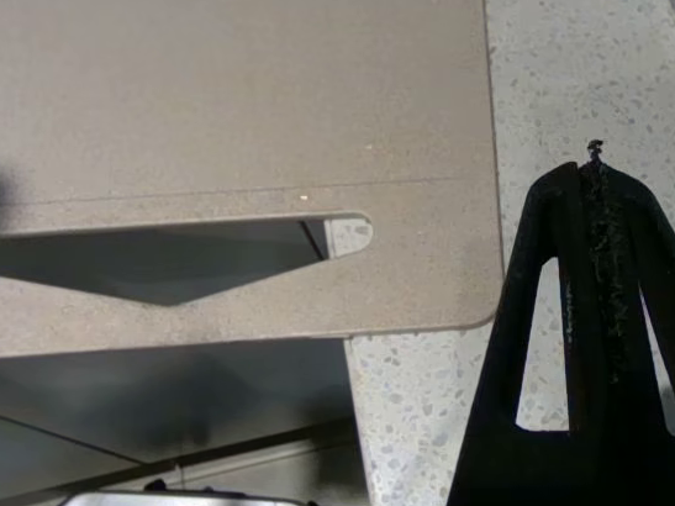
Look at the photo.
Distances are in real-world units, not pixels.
The direct distance between the point at (439, 456) and the point at (259, 114) works out to 16 cm.
From the viewpoint of this photo, the point at (47, 204) is 36 cm away.
Measured from the camera, the point at (602, 17) is 34 cm away.
